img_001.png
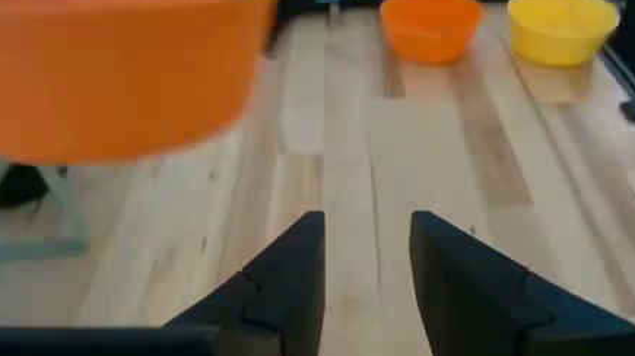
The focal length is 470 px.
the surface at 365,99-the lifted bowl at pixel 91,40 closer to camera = The lifted bowl at pixel 91,40.
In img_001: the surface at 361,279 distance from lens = 35.4 centimetres.
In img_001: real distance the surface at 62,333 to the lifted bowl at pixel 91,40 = 9.1 centimetres.
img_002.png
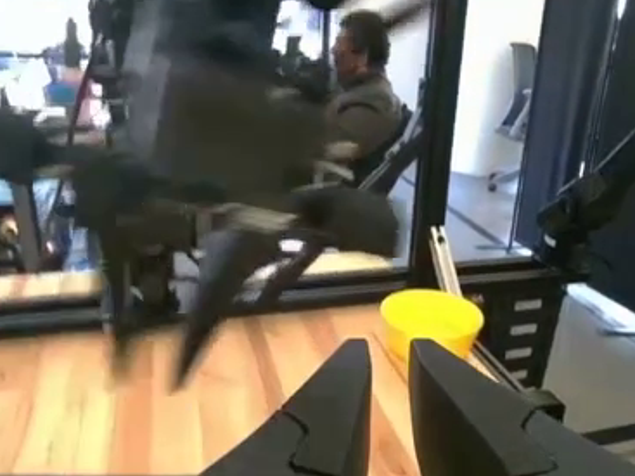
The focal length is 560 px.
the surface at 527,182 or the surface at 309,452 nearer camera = The surface at 309,452.
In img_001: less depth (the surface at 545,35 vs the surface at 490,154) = The surface at 490,154.
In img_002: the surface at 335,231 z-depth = 24.3 centimetres.
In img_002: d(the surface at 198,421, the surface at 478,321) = 32.9 centimetres.
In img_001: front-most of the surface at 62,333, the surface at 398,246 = The surface at 62,333.
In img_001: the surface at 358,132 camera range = 47.3 centimetres.
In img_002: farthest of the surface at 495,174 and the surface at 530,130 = The surface at 495,174.
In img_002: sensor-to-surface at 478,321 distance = 63.9 centimetres.
